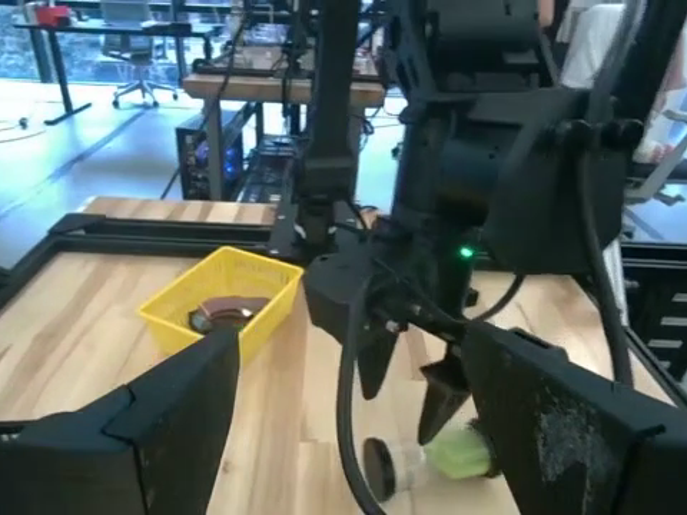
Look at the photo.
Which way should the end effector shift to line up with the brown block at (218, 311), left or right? left
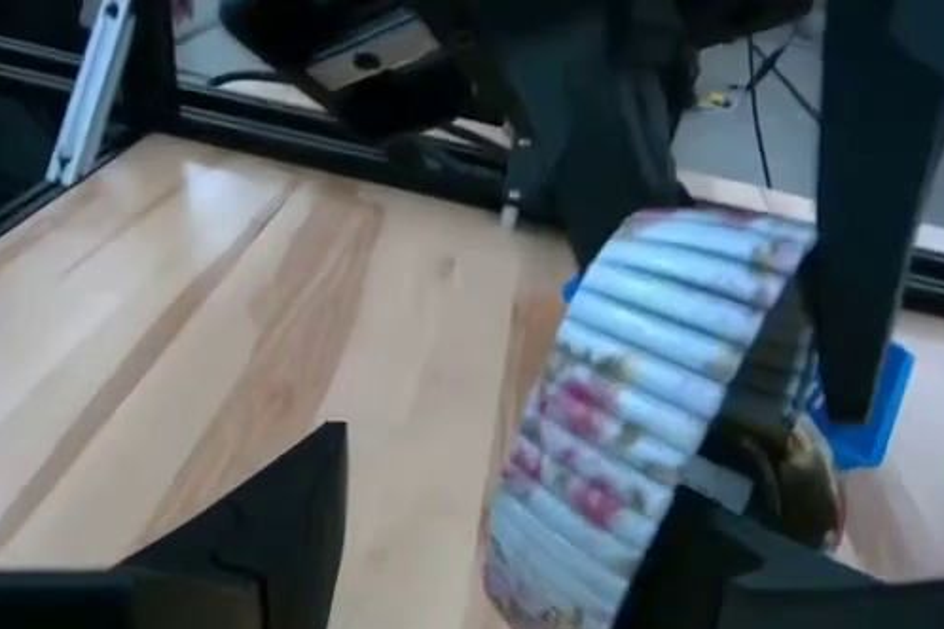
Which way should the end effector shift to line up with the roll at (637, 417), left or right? right
